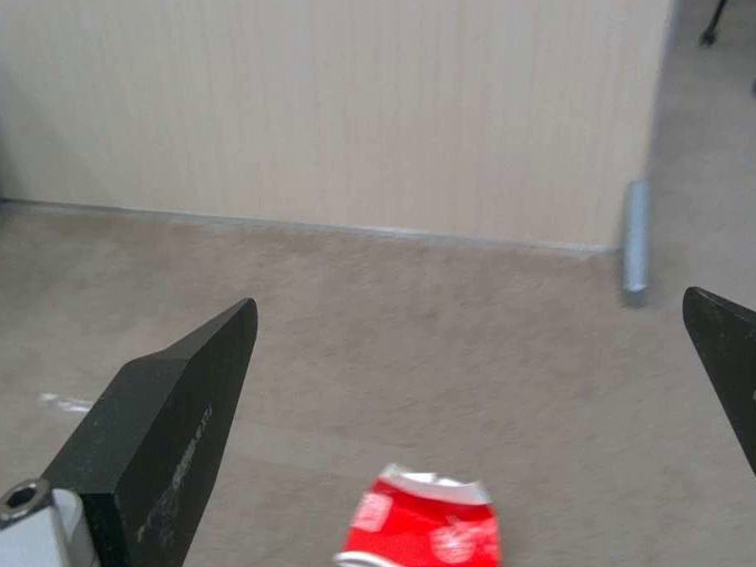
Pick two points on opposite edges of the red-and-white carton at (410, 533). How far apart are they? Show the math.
True size ≈ 15.9 cm
Opposite edges: (350, 521), (501, 553)
Apparent size = √((501 − 350)² + (553 − 521)²) = 154 px
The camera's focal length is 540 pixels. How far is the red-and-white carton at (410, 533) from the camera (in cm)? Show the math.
Distance from the camera = focal length × true size / apparent size = 540 × 15.9 / 154 = 55.8 cm
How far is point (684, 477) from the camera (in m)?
0.641
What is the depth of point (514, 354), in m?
0.790
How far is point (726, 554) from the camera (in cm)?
57.2
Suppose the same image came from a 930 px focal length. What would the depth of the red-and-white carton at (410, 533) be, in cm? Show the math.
Distance from the camera = focal length × true size / apparent size = 930 × 15.9 / 154 = 96.0 cm
